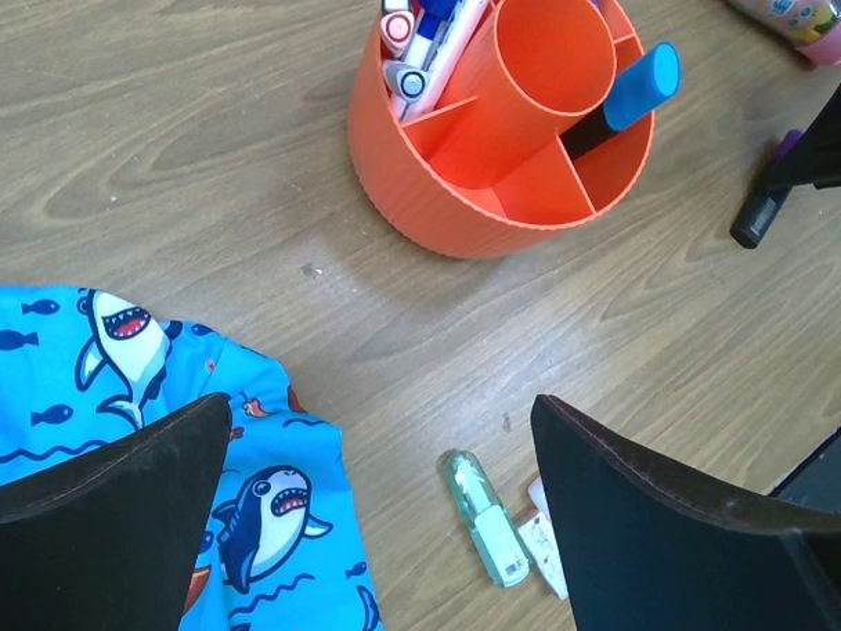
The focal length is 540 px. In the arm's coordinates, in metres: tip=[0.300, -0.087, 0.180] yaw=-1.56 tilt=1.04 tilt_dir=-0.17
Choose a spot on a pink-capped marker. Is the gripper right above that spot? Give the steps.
Pink-capped marker: at (396, 26)
Spot straight below the gripper: (312, 410)
Error right in the image ≈ 0.012 m
Error up in the image ≈ 0.138 m
Image right, in the arm's axes = (cos(yaw), sin(yaw)) = (cos(-1.56), sin(-1.56)) = (0.011, -1.000)
Image up, in the arm's axes = (-sin(yaw), cos(yaw)) = (1.000, 0.011)
Move = error right · image right + error up · image up = 0.012 · (0.011, -1.000) + 0.138 · (1.000, 0.011) = (0.138, -0.010) m
New position = tip + move = (0.300, -0.087) + (0.138, -0.010) = (0.438, -0.097) m
Distance to move = √(0.138² + (-0.010)²) = 0.138 m
Lined up (within 0.02 m)? 0.138 ≥ 0.02, so no
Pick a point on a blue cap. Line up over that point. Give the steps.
Blue cap: at (652, 82)
Spot straight below the gripper: (312, 410)
Error right in the image ≈ 0.131 m
Error up in the image ≈ 0.142 m
Image right, in the arm's axes = (cos(yaw), sin(yaw)) = (cos(-1.56), sin(-1.56)) = (0.011, -1.000)
Image up, in the arm's axes = (-sin(yaw), cos(yaw)) = (1.000, 0.011)
Move = error right · image right + error up · image up = 0.131 · (0.011, -1.000) + 0.142 · (1.000, 0.011) = (0.143, -0.129) m
New position = tip + move = (0.300, -0.087) + (0.143, -0.129) = (0.443, -0.216) m
Distance to move = √(0.143² + (-0.129)²) = 0.193 m
Lined up to begin with (within 0.02 m)? 0.193 ≥ 0.02, so no
